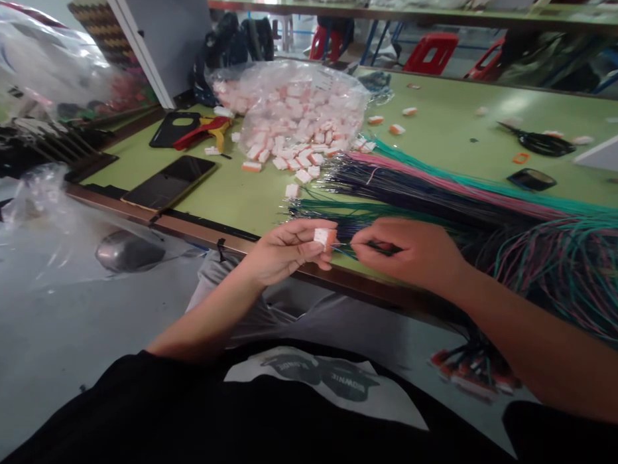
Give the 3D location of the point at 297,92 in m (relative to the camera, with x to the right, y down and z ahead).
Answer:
(-0.026, -0.393, 0.449)

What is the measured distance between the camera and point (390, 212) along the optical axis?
35.2 centimetres

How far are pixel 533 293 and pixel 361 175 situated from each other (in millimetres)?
289

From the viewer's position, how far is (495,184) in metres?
0.42

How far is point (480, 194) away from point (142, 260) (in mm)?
722

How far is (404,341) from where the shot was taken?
0.42m

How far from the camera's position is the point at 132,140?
388mm

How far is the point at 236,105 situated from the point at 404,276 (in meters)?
0.52

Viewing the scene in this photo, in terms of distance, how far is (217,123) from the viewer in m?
0.42

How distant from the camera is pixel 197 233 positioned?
27.8cm

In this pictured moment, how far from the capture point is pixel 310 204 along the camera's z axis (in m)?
0.34

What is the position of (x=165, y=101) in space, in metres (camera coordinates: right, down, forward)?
(-0.339, -0.411, 0.448)

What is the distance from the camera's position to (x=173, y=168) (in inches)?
32.64

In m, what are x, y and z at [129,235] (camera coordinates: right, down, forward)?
(-0.413, 0.013, 0.423)

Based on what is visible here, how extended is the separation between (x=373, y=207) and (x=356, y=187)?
0.186ft

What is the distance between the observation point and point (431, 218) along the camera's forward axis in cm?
35.2
